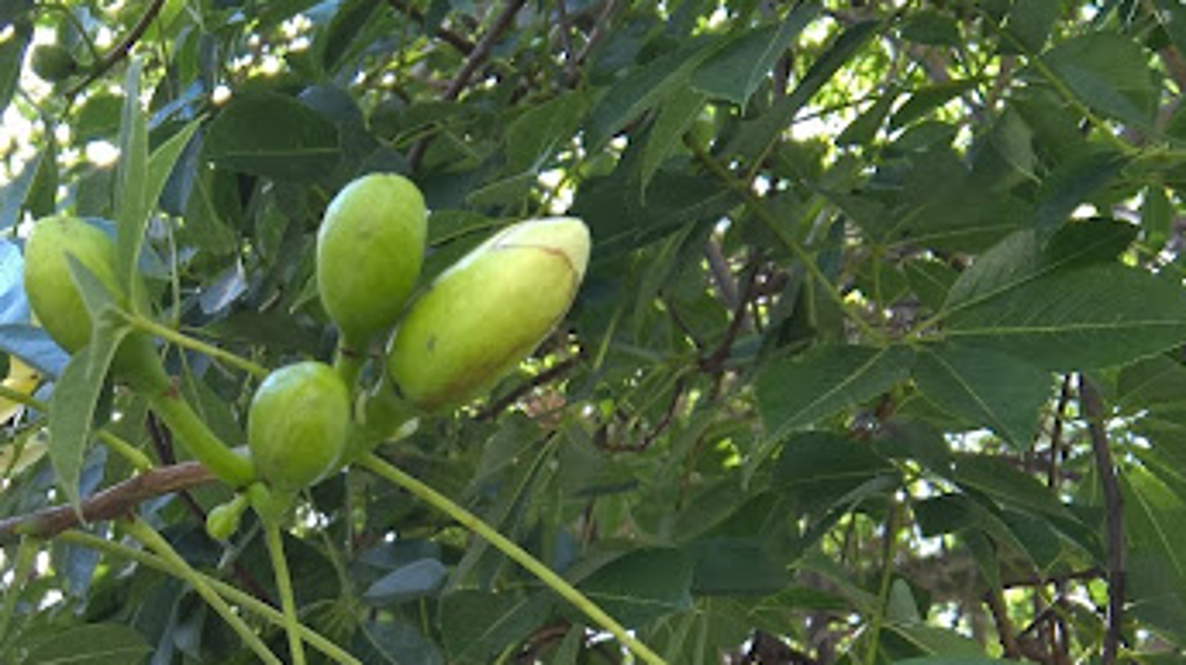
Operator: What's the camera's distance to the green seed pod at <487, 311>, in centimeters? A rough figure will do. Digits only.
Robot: 65
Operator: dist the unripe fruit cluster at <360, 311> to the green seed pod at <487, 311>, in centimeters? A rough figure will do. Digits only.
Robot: 3
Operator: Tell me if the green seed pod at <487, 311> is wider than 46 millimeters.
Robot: No.
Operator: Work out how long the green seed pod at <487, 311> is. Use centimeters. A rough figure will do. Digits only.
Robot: 5
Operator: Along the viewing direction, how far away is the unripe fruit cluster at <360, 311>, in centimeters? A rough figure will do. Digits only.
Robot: 67
